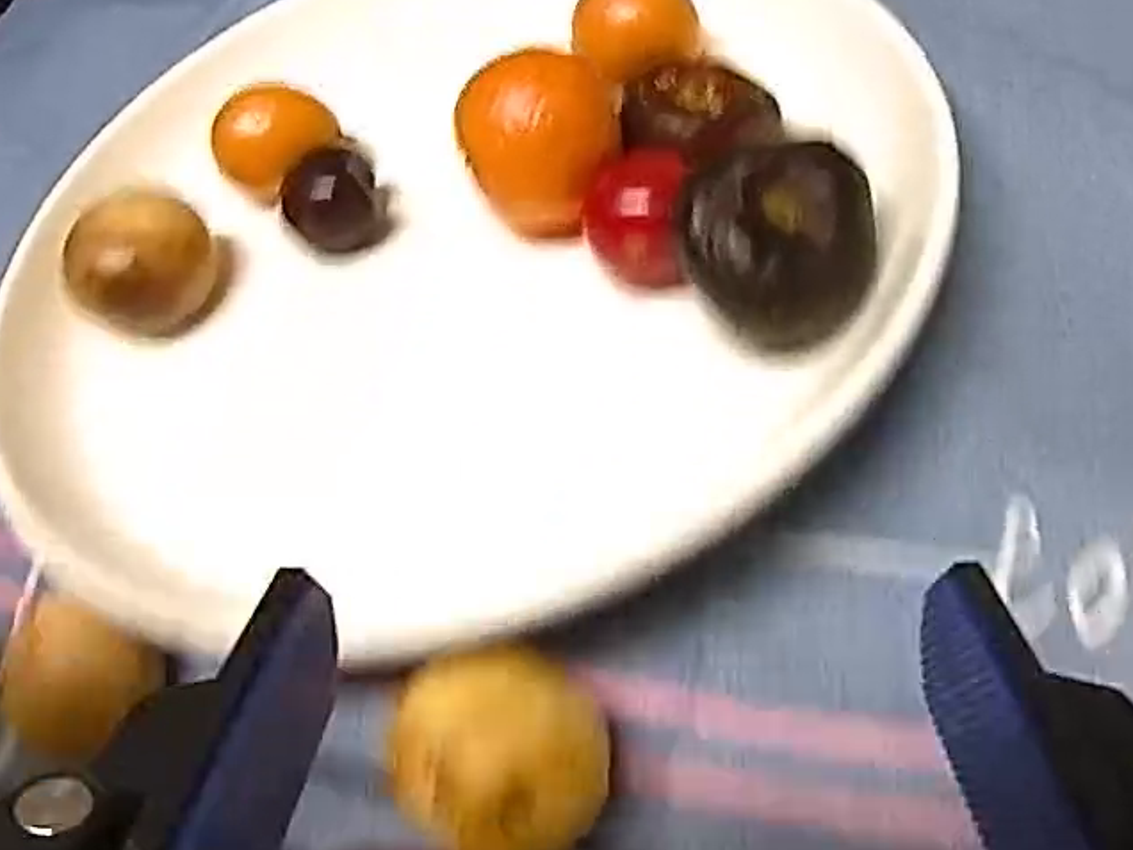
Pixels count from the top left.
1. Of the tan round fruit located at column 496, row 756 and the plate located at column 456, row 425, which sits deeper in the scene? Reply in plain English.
The plate is deeper.
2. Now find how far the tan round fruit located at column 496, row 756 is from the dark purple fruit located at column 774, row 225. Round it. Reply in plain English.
Somewhere around 12cm.
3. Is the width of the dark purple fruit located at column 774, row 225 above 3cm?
yes
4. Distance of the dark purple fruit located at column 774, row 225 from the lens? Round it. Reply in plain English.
The camera is 23cm from the dark purple fruit located at column 774, row 225.
